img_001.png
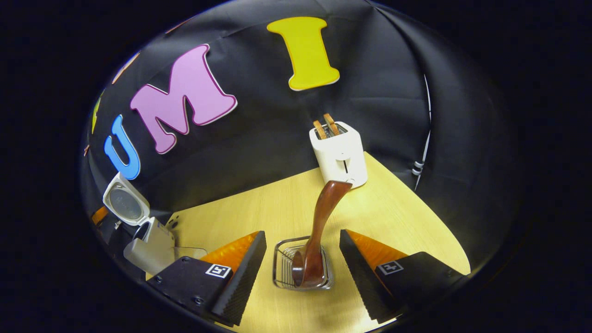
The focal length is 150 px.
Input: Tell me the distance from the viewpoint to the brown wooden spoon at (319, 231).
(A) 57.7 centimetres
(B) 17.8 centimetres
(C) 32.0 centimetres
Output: (B)
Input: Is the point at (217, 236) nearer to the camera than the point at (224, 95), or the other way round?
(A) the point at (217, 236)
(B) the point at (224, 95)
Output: (B)
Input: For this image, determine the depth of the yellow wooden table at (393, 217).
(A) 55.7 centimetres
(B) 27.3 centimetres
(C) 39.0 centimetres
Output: (B)
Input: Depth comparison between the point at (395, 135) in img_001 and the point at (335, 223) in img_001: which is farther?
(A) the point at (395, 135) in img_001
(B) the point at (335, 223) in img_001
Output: (A)
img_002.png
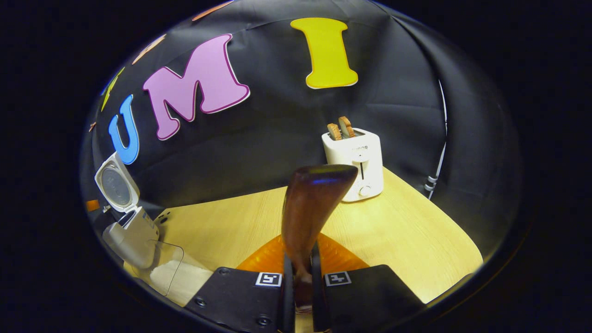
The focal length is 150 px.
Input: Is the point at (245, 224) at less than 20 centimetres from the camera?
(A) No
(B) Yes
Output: (A)
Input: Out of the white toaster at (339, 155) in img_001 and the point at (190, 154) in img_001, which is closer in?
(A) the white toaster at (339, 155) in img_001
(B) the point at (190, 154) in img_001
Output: (A)
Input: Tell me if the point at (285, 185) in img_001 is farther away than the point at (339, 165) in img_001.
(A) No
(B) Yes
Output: (B)
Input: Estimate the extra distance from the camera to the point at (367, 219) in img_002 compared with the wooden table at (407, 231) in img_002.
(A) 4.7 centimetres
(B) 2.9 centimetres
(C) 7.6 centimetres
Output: (C)
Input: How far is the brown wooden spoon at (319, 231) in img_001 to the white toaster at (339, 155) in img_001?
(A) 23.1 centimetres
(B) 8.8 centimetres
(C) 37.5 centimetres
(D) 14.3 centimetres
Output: (A)
